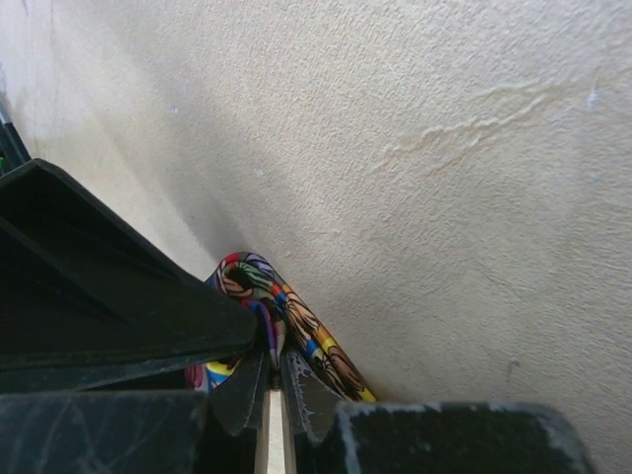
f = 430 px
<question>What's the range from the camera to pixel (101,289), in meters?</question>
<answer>About 0.109 m</answer>
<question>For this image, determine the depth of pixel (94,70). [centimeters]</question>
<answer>About 20.9 cm</answer>
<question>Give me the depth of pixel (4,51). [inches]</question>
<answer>About 13.5 in</answer>
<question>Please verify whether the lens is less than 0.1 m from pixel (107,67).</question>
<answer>No</answer>
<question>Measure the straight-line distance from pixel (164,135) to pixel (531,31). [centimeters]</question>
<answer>About 14.4 cm</answer>
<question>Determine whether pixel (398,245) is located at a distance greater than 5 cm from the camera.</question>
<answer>Yes</answer>
